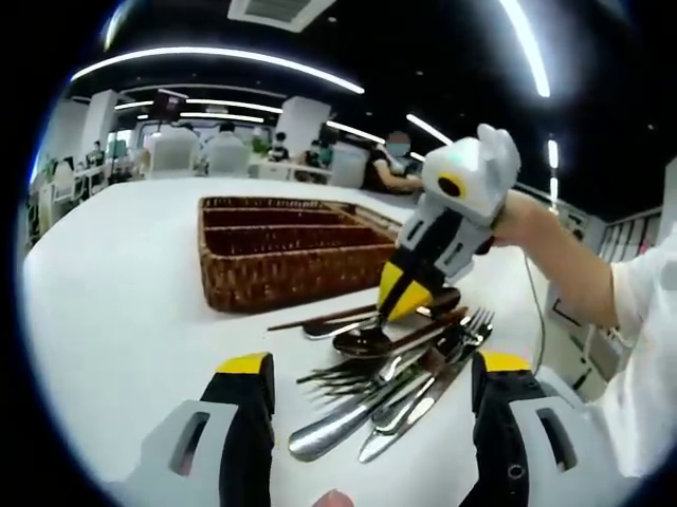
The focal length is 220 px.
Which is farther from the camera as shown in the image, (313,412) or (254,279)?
(254,279)

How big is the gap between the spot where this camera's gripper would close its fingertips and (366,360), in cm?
4.6

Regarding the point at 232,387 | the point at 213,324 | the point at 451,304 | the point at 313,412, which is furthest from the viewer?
the point at 451,304

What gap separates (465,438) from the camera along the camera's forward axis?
103 millimetres

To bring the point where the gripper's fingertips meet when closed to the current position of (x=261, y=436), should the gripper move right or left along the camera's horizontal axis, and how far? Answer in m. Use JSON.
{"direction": "left", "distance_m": 0.034}

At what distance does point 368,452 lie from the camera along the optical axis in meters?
0.091

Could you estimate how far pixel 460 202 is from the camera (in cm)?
17.9

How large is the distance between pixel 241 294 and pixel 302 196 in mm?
623

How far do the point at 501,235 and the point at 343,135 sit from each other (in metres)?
4.341

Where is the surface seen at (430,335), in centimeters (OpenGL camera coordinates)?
(6.6, -7.4, -20.7)

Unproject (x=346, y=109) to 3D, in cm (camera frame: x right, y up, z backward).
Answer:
(-31.8, 290.3, -359.4)

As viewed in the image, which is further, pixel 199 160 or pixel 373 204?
pixel 199 160

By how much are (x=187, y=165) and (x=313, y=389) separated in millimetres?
2321

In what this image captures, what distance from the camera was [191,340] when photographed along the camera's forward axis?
12.3 centimetres

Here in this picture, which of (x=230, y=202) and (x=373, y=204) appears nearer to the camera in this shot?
(x=230, y=202)

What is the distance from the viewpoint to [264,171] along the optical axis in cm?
229.0

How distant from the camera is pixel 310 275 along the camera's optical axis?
0.212 meters

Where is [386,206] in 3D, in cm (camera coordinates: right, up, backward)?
(10.2, 23.3, -94.7)

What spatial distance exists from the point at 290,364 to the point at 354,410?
0.180 ft

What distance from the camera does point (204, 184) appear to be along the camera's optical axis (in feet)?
2.150

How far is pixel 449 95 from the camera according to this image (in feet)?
8.794

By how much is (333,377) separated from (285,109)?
460.9 cm

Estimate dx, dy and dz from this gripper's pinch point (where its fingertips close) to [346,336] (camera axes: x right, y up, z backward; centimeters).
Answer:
(-0.9, -0.5, -3.3)

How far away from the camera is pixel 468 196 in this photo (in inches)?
6.53

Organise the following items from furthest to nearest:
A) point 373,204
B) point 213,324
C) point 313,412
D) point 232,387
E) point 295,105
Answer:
point 295,105 → point 373,204 → point 213,324 → point 313,412 → point 232,387

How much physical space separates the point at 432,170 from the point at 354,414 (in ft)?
0.627

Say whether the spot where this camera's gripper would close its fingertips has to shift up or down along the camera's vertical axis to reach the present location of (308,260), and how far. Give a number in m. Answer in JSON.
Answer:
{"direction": "up", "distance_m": 0.050}
